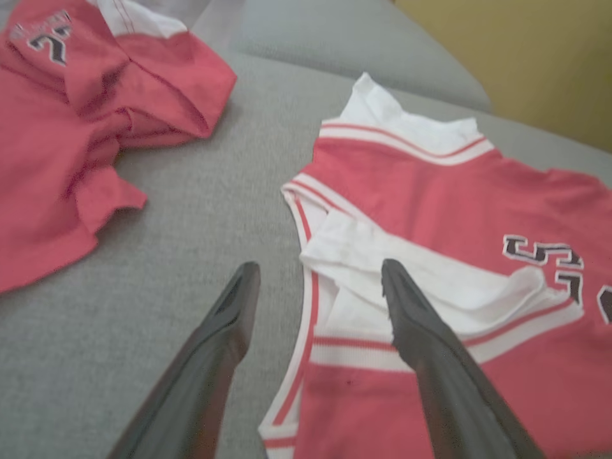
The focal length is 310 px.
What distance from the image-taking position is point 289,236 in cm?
18.2

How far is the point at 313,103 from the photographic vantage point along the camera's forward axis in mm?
303

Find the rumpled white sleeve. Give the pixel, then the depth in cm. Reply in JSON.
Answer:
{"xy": [452, 287], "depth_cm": 17.2}

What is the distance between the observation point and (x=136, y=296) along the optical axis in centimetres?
14.4

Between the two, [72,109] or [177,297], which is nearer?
[177,297]

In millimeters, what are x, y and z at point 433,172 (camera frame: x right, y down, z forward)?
(103, -46, 249)

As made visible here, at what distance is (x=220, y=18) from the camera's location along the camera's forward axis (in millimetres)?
1715

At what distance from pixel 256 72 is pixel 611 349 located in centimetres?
37.0

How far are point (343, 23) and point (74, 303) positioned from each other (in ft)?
2.36

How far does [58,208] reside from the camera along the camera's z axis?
150 mm

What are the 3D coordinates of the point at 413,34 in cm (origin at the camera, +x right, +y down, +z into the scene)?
(26.3, -47.7, 76.3)

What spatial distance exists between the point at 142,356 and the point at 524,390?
179 mm

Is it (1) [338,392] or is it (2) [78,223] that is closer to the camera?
(1) [338,392]

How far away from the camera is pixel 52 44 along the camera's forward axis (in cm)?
17.9

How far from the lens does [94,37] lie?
19.2 cm

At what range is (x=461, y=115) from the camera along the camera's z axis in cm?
39.1

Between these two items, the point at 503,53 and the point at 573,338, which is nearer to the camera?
the point at 573,338

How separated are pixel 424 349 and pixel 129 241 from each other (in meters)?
0.15
